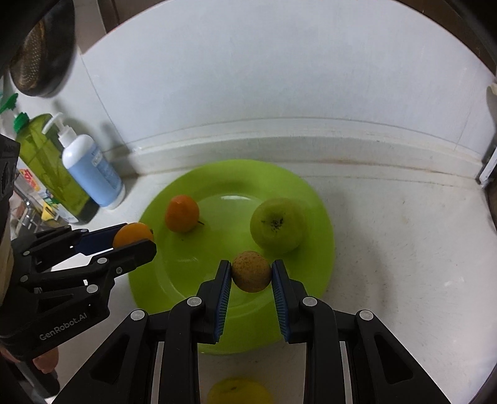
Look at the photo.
Is the green apple narrower than 8.5cm or not? (yes/no)
yes

Express, in the camera's frame, the shift needed to bring the plate @ column 253, row 322 to the location of the green apple @ column 277, row 224: left/right, up/down, forward/back. In cm, please. Count right and down and forward as positive.
[1.9, -8.1, 1.1]

Going from the brown round fruit @ column 252, row 276 to the plate @ column 253, row 322, what are the camera-frame left/right, up/down and forward/back distances? In cm, please. Count right and down and forward as positive.
[0.2, 5.3, 3.1]

